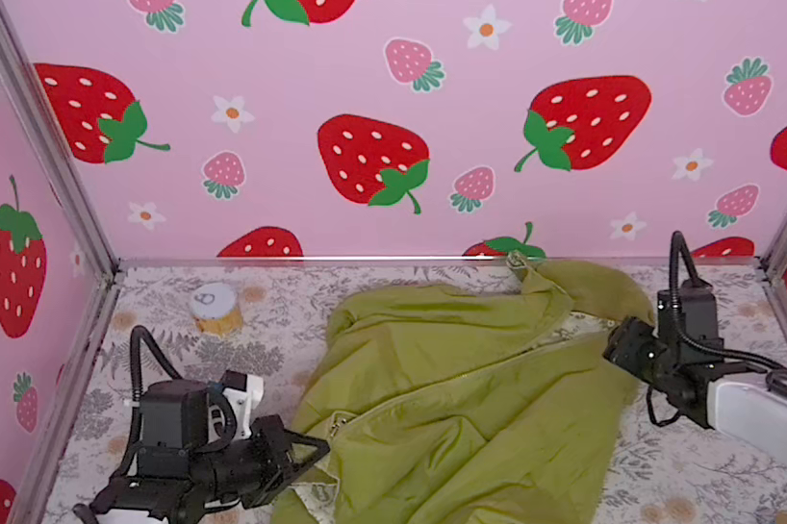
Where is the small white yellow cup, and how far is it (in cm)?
(215, 310), 110.6 cm
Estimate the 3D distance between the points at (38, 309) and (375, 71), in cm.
61.3
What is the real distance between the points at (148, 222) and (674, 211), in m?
0.902
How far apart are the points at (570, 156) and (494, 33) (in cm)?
24.2
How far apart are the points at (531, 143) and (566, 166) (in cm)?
7.5
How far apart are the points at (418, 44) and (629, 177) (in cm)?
41.3
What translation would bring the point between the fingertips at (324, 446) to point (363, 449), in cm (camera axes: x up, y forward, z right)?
-1.1, 4.6, 4.3
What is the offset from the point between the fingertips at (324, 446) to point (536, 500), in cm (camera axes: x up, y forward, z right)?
-9.0, 10.8, 27.0
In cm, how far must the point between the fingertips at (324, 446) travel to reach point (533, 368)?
37.0
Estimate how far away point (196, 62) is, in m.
0.993
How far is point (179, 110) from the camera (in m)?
1.049
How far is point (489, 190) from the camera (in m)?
1.167
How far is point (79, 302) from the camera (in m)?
1.225
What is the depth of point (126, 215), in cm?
119.1
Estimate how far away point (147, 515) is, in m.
0.586
